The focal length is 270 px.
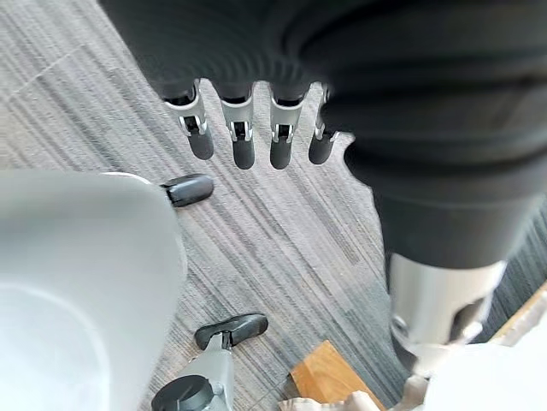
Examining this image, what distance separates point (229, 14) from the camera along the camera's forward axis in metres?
0.05

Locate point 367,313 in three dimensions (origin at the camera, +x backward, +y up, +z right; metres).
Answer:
(-0.792, -0.274, 0.261)

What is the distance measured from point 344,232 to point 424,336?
666 mm

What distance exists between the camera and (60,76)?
53.4cm

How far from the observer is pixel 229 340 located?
25.63 inches

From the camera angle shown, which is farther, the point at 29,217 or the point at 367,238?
the point at 367,238

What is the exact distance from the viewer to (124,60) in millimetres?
555

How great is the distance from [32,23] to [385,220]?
2.551 feet

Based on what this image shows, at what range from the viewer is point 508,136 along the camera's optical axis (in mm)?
46

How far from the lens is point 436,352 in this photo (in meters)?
0.08

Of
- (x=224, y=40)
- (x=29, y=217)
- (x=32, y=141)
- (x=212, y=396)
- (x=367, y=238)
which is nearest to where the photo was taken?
(x=224, y=40)

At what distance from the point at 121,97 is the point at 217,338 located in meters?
0.57

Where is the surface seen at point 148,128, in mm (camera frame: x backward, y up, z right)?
(-583, 201, -285)

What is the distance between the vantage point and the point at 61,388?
107mm

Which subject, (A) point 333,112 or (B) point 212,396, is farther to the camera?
(B) point 212,396

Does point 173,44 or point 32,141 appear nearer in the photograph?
point 173,44

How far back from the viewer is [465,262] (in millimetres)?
63

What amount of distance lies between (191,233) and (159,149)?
0.20 meters

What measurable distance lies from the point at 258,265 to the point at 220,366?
0.848 ft

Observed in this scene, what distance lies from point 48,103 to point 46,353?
0.63 metres

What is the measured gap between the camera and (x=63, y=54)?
531mm

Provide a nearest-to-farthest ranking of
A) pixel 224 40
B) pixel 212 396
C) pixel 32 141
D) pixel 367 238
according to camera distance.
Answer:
pixel 224 40 → pixel 212 396 → pixel 32 141 → pixel 367 238

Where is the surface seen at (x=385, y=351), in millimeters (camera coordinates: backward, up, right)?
(-831, -404, 327)
